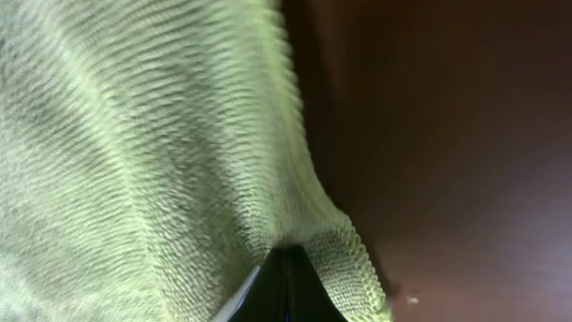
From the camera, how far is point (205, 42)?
6.9 cm

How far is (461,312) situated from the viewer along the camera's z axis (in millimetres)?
98

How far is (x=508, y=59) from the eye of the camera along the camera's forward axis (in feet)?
0.198

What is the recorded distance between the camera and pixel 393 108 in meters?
0.069

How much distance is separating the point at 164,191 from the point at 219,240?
0.023 metres

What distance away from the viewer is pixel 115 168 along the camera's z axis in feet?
0.287

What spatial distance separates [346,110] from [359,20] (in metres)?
0.019

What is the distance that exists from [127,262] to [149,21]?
81mm

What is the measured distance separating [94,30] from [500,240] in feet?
0.380

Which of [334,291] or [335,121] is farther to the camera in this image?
[334,291]

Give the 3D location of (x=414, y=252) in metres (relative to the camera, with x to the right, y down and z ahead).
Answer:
(0.037, 0.027, 0.088)

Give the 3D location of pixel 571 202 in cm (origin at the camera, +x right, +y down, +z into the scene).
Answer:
(6.9, 1.0, 7.4)

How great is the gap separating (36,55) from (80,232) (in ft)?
0.189

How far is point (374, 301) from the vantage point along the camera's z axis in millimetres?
99

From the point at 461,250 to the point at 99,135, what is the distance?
0.348 ft

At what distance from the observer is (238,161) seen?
0.082 m

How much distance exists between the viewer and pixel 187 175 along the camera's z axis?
0.086 metres

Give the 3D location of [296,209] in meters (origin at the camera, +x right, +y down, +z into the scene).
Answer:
(0.003, 0.013, 0.085)

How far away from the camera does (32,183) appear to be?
3.63 inches

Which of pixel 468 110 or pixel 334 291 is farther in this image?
pixel 334 291
